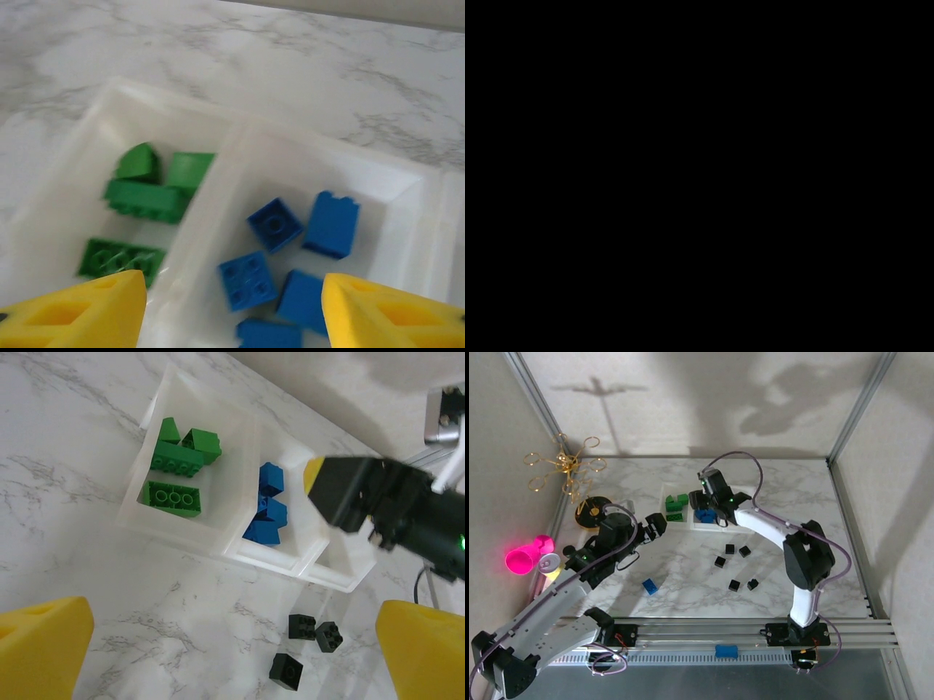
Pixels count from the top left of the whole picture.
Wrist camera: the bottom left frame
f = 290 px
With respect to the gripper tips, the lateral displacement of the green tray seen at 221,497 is 17 millimetres left.
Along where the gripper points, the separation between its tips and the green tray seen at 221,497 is 250 millimetres.
